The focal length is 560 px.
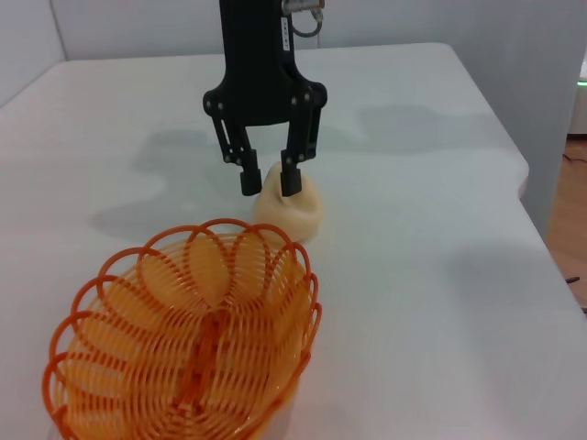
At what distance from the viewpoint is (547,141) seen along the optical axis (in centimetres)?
88.9

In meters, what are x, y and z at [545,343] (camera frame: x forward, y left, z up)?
(0.329, -0.150, -0.071)

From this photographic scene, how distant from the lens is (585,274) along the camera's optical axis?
130.8 cm

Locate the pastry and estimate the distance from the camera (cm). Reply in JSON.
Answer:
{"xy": [297, 210], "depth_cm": 41.1}

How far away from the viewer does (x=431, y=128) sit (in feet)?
1.920

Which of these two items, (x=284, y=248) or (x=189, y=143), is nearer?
(x=284, y=248)

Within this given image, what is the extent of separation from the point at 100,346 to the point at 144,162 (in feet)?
0.941

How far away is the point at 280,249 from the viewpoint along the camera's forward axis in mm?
358

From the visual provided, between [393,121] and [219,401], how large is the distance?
40.6 cm

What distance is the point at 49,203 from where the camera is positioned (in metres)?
0.498

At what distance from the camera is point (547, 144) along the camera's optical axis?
892mm

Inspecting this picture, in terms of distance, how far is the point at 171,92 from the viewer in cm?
72.1

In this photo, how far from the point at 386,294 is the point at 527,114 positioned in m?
0.619

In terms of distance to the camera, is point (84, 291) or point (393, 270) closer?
point (84, 291)

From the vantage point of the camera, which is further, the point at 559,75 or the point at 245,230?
the point at 559,75

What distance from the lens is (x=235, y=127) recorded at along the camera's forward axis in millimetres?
384

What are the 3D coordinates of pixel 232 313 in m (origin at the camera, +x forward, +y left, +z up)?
(0.338, 0.033, -0.055)

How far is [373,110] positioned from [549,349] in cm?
37.5
